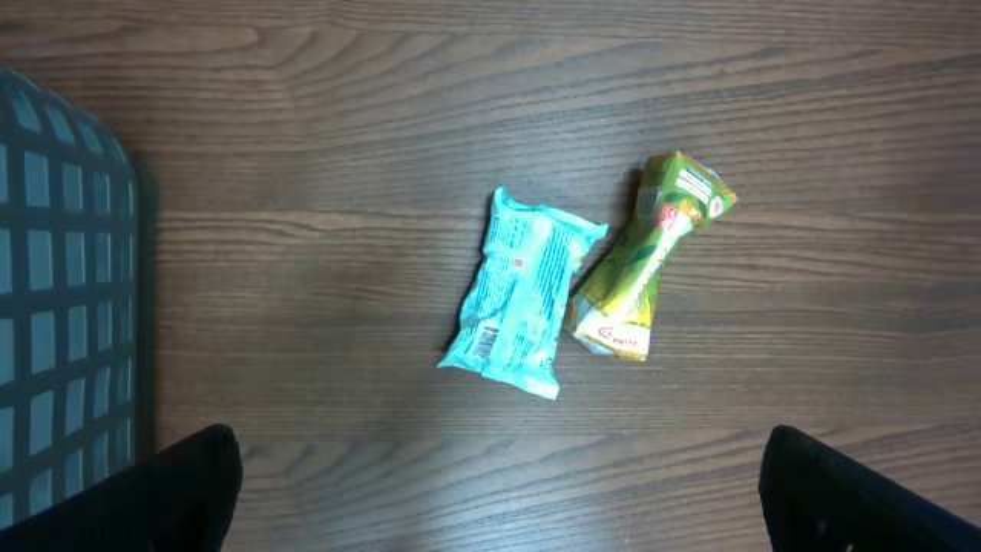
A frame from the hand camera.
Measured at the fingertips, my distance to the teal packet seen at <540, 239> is 24 centimeters.
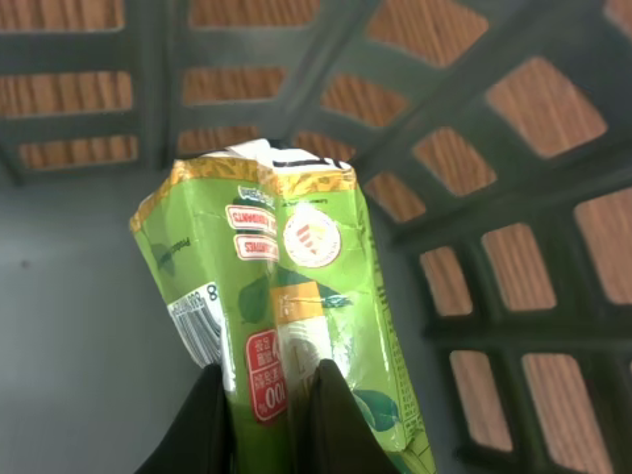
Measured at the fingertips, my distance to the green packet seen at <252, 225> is 4 centimeters.
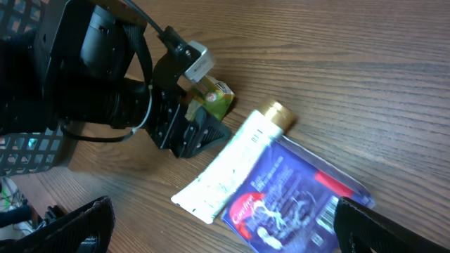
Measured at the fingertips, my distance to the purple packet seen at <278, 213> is 18 centimeters.
